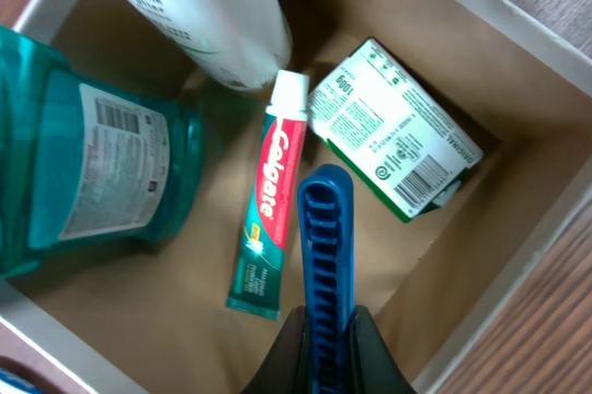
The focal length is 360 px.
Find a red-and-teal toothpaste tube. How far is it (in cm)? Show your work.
Position in the image: (255, 290)
Edge pixels: (252, 314), (287, 71)
Size in the image = √((287 - 252)² + (314 - 71)²) = 246 px
Actual size ≈ 14.3 cm
Depth = focal length × actual size / size in the image = 360 × 14.3 / 246 = 20.9 cm
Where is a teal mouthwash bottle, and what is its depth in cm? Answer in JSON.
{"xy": [92, 149], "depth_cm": 13.0}
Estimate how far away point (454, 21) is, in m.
0.128
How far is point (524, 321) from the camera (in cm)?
21.2
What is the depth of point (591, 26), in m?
0.204
